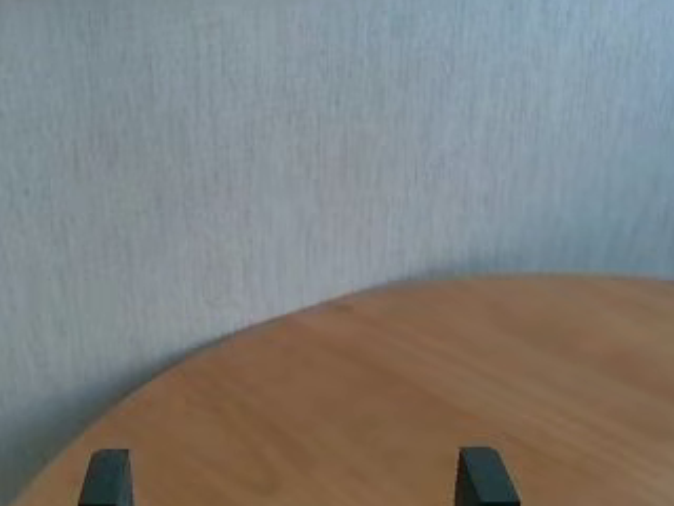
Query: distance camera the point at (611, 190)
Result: I'd say 639 millimeters.
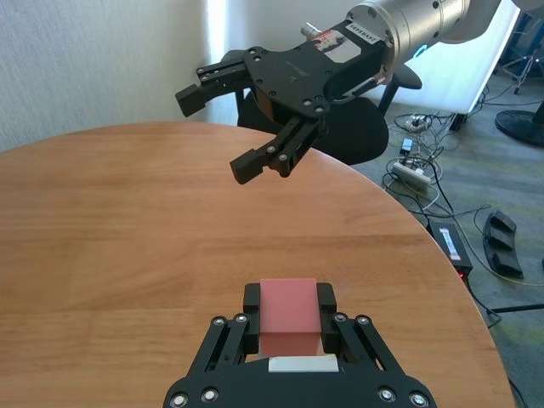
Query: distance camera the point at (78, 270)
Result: I'd say 291 millimeters.
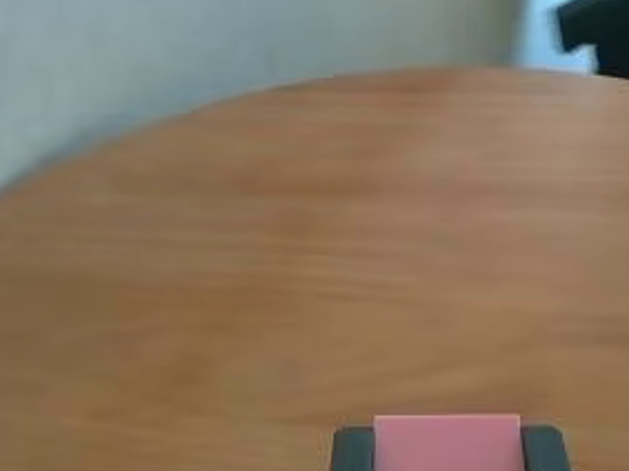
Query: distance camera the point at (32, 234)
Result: I'd say 489 millimeters.
